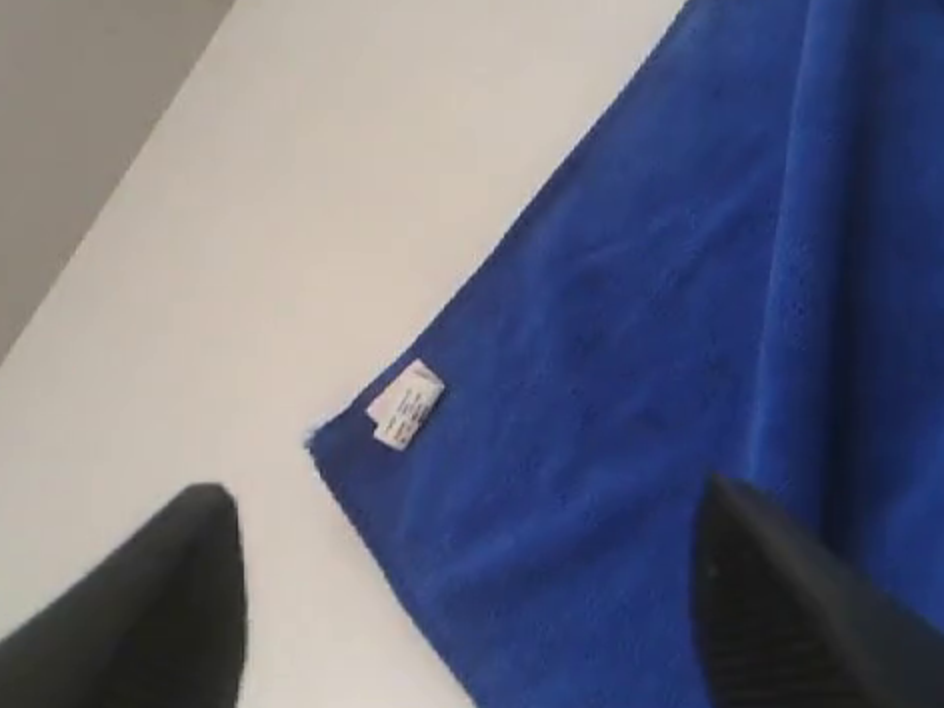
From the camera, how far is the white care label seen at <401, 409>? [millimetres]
Roughly 379 mm from the viewpoint.
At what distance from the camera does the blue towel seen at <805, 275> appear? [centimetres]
Depth: 29.4 cm.
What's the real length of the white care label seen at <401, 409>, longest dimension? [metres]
It's 0.034 m long.
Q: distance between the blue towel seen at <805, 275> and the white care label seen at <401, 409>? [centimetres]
Just about 15.9 cm.
